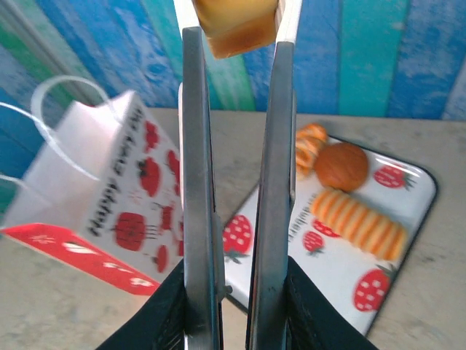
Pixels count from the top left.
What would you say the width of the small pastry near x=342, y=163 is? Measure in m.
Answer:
About 0.087 meters.
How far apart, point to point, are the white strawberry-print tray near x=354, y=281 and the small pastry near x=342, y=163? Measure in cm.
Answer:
About 18.5 centimeters.
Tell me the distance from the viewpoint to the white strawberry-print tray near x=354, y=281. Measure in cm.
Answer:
About 41.6 centimeters.
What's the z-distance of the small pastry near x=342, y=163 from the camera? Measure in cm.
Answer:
About 47.8 centimeters.
